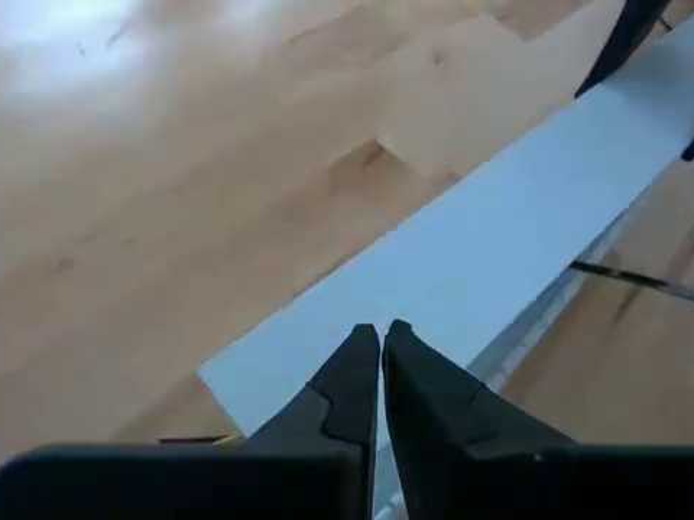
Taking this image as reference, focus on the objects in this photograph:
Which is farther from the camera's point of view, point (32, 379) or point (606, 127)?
point (606, 127)

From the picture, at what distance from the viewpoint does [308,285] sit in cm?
20.7

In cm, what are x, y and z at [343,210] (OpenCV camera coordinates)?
(-0.2, -2.5, 23.2)

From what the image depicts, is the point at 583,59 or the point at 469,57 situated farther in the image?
the point at 583,59

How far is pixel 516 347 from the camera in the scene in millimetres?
215

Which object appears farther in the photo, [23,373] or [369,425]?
[23,373]

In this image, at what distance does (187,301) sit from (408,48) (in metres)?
0.229

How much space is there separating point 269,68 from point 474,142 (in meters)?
0.129

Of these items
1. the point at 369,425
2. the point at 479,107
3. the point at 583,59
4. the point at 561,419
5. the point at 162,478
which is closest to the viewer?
the point at 162,478

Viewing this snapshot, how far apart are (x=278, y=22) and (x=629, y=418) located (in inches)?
11.58

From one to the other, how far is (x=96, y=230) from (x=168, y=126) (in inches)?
2.74

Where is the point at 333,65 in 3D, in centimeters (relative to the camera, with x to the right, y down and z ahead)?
(-0.9, -12.0, 28.9)

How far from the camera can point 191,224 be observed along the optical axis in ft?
0.685

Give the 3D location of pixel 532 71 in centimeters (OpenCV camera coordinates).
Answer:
(13.1, -13.4, 33.6)

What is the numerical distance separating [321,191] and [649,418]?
0.603 feet

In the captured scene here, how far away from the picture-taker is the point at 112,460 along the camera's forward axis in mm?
34

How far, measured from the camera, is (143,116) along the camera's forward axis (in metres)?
0.235

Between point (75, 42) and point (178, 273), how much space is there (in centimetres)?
15.7

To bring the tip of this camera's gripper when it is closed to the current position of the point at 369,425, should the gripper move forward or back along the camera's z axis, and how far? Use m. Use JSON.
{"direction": "back", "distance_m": 0.048}

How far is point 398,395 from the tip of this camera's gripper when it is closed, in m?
0.026

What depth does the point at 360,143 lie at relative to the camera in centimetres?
25.9

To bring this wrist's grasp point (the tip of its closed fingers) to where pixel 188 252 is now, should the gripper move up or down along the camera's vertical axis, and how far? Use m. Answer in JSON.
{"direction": "up", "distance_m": 0.023}

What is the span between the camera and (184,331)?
183 millimetres

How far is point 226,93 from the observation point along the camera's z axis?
25.6 centimetres

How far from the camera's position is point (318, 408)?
6.5cm

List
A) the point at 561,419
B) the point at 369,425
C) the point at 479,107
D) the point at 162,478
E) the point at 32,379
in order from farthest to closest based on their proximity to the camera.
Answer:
the point at 479,107
the point at 561,419
the point at 32,379
the point at 369,425
the point at 162,478

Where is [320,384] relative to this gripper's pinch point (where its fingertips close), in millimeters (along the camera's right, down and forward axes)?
(-11, 0, -37)
